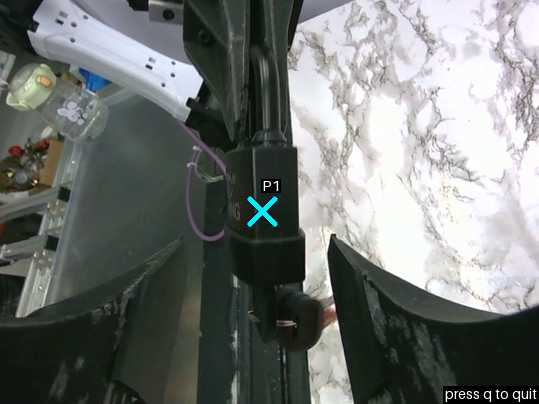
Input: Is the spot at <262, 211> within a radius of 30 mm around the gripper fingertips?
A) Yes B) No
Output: B
